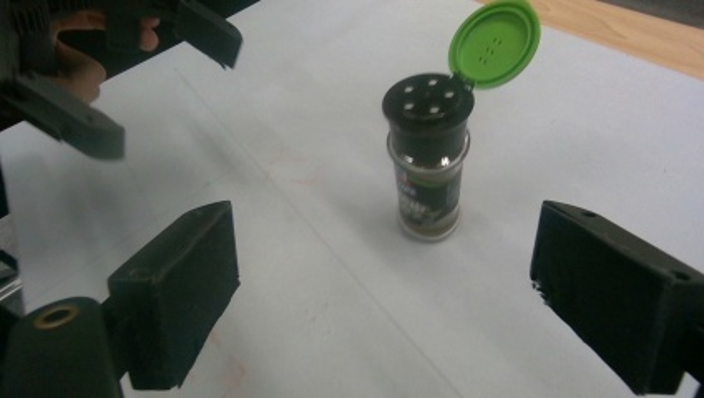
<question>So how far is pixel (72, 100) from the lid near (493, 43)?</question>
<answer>0.188 meters</answer>
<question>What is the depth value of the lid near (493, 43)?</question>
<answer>0.164 meters</answer>
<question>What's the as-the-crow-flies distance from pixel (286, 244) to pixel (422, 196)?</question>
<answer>0.108 meters</answer>
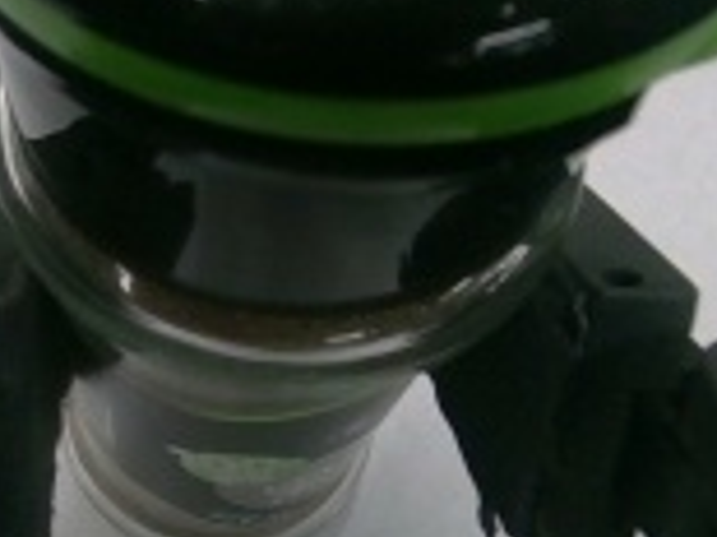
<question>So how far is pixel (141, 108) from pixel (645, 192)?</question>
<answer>0.141 meters</answer>
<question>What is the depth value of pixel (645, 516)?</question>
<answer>0.070 meters</answer>
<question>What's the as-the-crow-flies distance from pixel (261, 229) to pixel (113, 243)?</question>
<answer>0.012 meters</answer>
